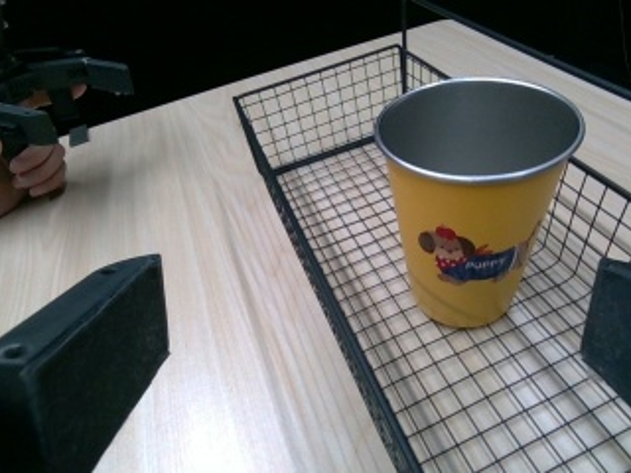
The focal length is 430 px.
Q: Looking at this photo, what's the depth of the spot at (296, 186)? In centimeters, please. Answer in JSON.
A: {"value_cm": 36.2}
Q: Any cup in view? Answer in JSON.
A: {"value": true}
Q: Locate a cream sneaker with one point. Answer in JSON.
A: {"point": null}
